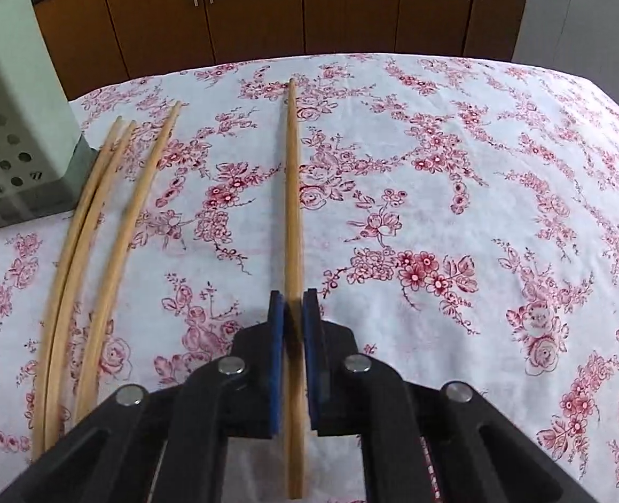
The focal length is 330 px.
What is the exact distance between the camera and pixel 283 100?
21.8 centimetres

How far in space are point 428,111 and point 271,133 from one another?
0.386ft

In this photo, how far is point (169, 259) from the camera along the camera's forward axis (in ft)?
0.467

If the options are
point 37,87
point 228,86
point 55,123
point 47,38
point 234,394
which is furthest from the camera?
point 47,38

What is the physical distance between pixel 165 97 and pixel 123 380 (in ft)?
0.704

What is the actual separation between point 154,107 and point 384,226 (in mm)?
196

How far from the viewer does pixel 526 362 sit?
0.113m

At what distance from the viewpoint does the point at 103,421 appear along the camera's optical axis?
0.056 metres

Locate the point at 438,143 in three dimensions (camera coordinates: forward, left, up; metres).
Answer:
(0.193, -0.084, 0.068)

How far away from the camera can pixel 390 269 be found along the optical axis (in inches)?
5.55

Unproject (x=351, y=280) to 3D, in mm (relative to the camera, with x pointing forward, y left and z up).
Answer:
(138, -18, -12)

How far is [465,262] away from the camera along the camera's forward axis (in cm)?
14.2

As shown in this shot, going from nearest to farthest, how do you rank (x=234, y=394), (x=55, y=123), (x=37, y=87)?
(x=234, y=394) < (x=37, y=87) < (x=55, y=123)

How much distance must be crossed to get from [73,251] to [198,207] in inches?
2.91

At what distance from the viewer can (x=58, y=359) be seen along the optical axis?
0.108m

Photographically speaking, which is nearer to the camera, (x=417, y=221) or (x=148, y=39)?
(x=417, y=221)

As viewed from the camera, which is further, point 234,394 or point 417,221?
point 417,221

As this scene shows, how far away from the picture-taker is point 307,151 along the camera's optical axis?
0.186 meters

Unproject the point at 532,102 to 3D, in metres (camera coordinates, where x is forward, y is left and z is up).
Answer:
(0.241, -0.220, 0.137)

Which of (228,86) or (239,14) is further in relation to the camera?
(239,14)

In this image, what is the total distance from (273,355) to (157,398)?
0.110ft

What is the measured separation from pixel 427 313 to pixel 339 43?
1347 mm

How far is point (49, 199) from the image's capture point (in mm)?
151
